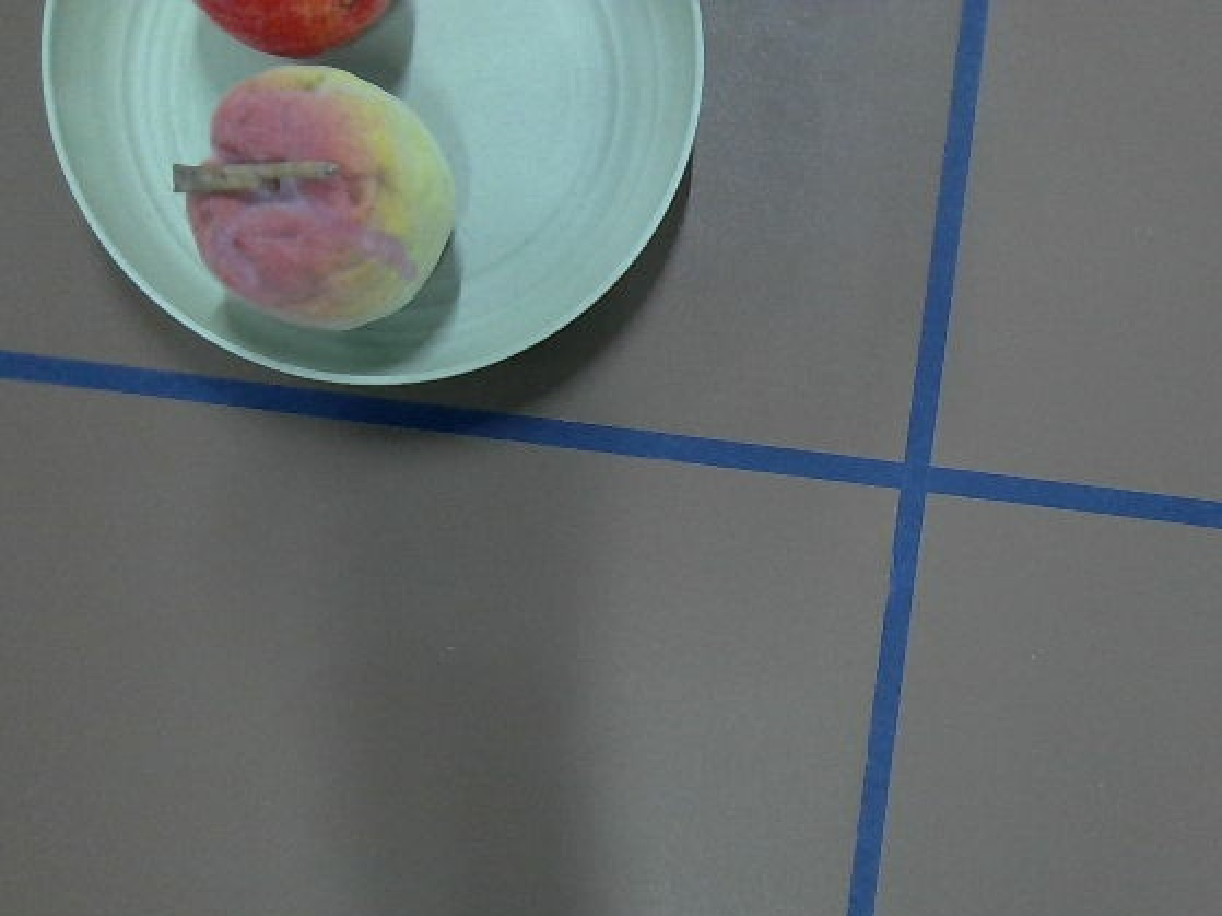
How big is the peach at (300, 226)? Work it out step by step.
Real size: about 7.9 cm
Edge pixels: (250, 303), (388, 92)
Size in pixels = sqrt((388 - 250)^2 + (303 - 92)^2) = 252 px
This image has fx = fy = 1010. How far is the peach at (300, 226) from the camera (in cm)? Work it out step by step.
Depth = focal length * real size / size in pixels = 1010 * 7.9 / 252 = 31.7 cm
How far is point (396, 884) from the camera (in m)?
0.385
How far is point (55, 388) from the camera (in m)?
0.377
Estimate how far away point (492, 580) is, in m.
0.385
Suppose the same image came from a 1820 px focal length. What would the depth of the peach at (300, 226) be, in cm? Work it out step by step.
Depth = focal length * real size / size in pixels = 1820 * 7.9 / 252 = 57.1 cm
